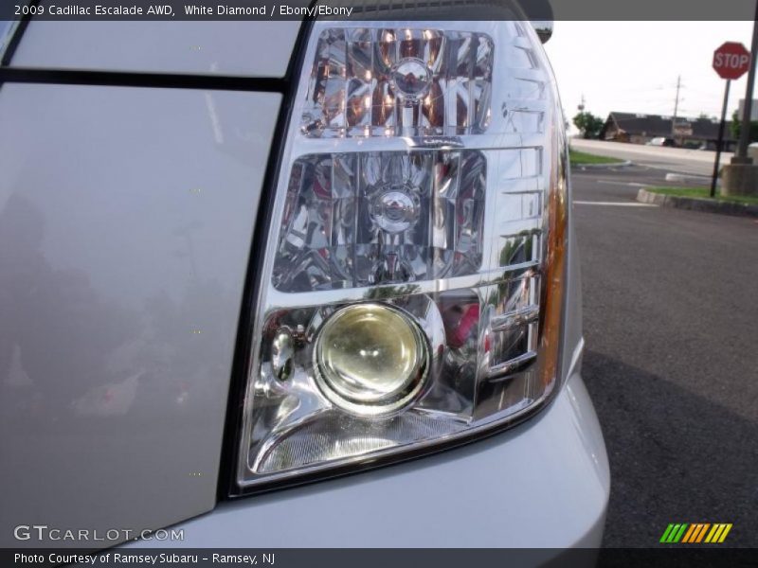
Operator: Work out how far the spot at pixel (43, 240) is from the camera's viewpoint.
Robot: 0.779 meters.
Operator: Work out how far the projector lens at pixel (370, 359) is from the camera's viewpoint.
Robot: 0.800 meters.
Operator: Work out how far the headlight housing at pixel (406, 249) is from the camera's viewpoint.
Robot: 0.794 meters.
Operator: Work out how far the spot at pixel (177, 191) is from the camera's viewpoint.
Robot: 0.782 meters.
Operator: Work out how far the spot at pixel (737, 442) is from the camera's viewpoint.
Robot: 1.155 meters.
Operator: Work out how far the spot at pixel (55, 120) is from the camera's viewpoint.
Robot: 0.784 meters.
